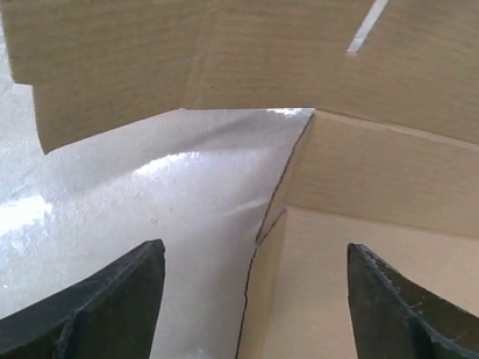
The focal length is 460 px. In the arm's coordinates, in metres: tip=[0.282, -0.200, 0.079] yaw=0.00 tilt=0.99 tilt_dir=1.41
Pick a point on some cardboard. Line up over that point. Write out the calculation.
Cardboard: at (470, 146)
Spot straight below the gripper: (225, 248)
Gap right in the image ~ 0.104 m
Gap up in the image ~ 0.045 m
Image right, in the arm's axes = (cos(yaw), sin(yaw)) = (cos(0.00), sin(0.00)) = (1.000, 0.000)
Image up, in the arm's axes = (-sin(yaw), cos(yaw)) = (0.000, 1.000)
Move = gap right * image right + gap up * image up = 0.104 * (1.000, 0.000) + 0.045 * (0.000, 1.000) = (0.104, 0.045) m
Goal = tip + move = (0.282, -0.200) + (0.104, 0.045) = (0.386, -0.155) m
Distance to move = sqrt(0.104**2 + 0.045**2) = 0.113 m
Lined up to begin with (within 0.02 m)? 0.113 >= 0.02, so no
